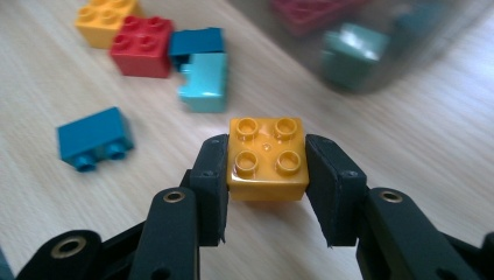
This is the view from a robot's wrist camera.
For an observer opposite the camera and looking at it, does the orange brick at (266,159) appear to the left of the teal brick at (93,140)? yes
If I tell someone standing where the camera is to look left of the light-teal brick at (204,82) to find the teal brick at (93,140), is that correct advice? yes
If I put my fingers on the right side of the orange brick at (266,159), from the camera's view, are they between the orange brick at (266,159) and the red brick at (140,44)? no
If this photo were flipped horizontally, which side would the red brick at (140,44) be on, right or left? right
